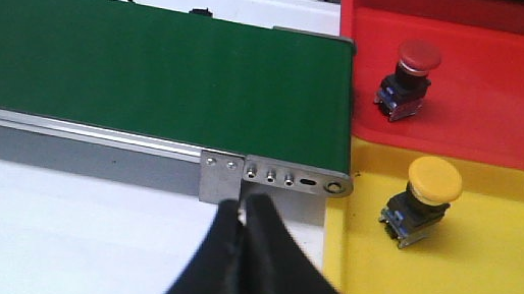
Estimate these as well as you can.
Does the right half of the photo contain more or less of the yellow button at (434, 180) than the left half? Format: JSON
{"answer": "more"}
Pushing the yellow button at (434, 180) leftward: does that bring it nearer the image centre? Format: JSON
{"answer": "yes"}
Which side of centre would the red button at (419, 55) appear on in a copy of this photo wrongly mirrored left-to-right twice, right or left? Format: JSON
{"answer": "right"}
